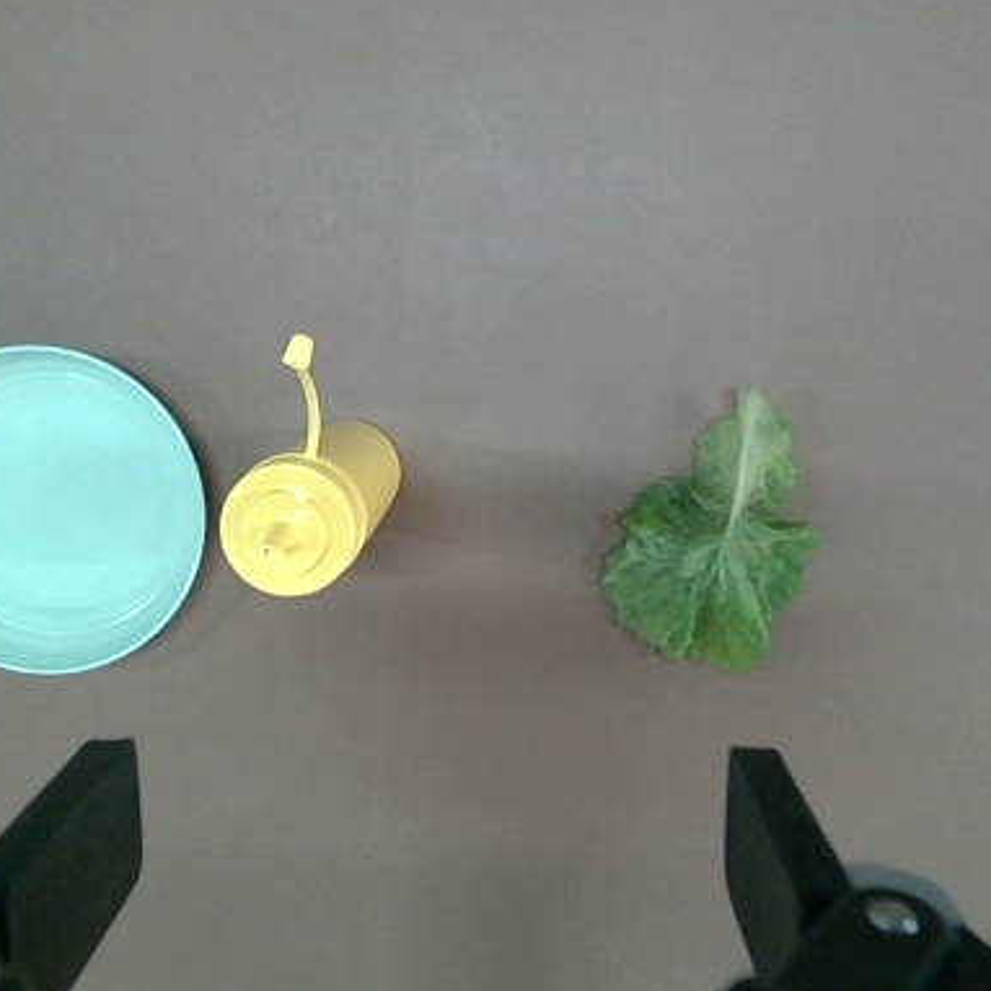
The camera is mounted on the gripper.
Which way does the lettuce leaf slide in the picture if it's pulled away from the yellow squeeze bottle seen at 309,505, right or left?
right
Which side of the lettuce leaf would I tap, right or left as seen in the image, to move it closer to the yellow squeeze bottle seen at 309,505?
right
